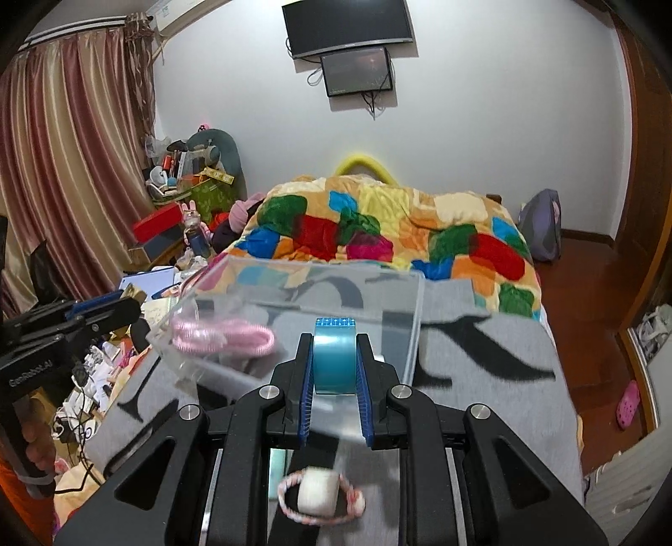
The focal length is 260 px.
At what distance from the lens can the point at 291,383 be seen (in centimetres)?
8.4

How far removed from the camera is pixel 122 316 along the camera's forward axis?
5.10 inches

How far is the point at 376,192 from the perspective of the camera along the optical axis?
2.693 ft

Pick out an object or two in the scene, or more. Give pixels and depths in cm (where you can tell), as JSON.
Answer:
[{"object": "blanket", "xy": [504, 399], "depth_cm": 18.6}, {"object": "white cylinder", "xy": [317, 492], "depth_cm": 13.0}, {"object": "patchwork quilt", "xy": [378, 227], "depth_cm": 79.5}, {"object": "blue tape roll", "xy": [334, 357], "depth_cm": 11.0}, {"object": "clear plastic box", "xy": [414, 332]}, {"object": "pink cord", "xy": [223, 336]}]

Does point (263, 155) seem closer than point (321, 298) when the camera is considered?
No

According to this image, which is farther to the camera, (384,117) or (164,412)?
(384,117)

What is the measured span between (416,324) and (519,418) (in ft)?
0.466

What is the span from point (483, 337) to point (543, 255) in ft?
4.941

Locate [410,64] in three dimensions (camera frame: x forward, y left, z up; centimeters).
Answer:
(106.1, -46.3, 124.7)

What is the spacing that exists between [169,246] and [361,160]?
4.039 feet

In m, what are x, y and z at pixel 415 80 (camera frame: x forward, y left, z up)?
(1.121, -0.498, 1.163)

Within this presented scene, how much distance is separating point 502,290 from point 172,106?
2.399 m

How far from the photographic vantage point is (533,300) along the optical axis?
452mm

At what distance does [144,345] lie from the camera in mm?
593

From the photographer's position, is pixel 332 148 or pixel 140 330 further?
pixel 332 148

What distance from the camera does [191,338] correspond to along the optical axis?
0.651 feet

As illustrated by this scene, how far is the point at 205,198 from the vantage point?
1.508m

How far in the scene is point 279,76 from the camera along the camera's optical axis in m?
1.271
